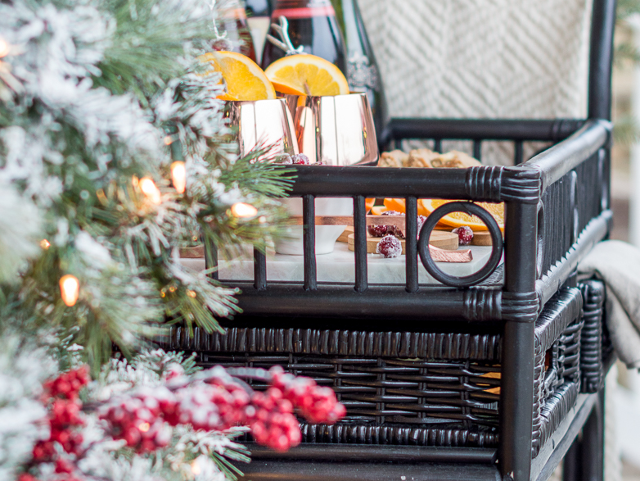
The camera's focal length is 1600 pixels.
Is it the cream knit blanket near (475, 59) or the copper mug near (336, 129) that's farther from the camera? That would be the cream knit blanket.
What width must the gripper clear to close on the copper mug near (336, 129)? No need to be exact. I'd say 0.1 metres.
